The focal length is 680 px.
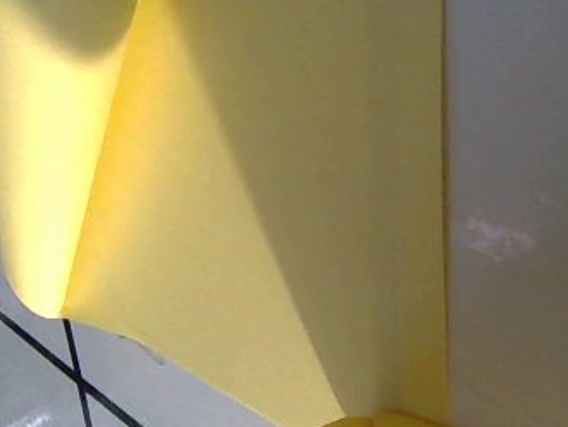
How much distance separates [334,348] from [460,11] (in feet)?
0.166

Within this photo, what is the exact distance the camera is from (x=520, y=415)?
7.4 cm

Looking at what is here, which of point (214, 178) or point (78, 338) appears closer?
point (214, 178)

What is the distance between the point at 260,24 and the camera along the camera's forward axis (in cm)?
8.5

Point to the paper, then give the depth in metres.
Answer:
(272, 126), 0.089 metres

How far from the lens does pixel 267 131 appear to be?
0.091 m

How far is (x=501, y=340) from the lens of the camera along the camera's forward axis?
73mm

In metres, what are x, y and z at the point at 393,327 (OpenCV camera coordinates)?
(0.014, 0.014, 0.085)

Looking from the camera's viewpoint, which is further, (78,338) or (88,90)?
(78,338)

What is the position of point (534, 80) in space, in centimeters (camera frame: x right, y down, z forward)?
(2.3, -1.2, 6.0)

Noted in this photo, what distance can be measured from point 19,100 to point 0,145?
0.038ft

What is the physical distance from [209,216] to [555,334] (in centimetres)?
5.7

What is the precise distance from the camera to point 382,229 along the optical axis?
0.266 ft

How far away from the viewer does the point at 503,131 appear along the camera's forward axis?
64 mm

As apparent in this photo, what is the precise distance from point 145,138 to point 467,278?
0.202 ft

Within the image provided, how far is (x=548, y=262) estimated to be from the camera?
65 millimetres

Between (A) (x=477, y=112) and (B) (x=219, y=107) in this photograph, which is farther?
(B) (x=219, y=107)

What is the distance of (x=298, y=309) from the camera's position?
9.8 cm
